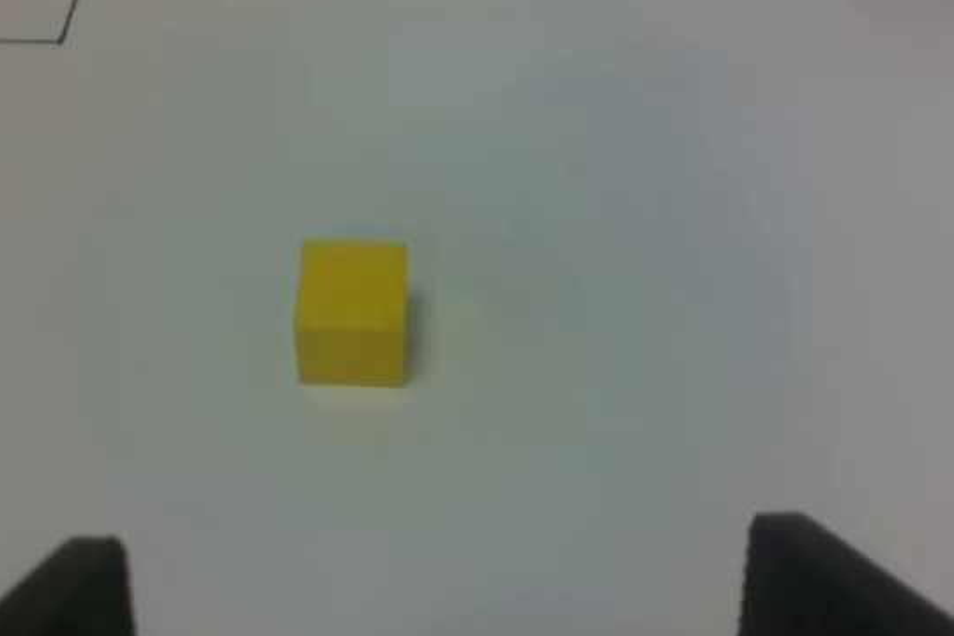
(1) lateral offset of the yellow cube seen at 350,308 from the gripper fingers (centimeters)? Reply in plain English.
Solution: Maybe 1.0 centimetres to the left.
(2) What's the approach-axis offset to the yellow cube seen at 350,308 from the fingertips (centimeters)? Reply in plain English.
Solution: 25.4 centimetres along the approach axis.
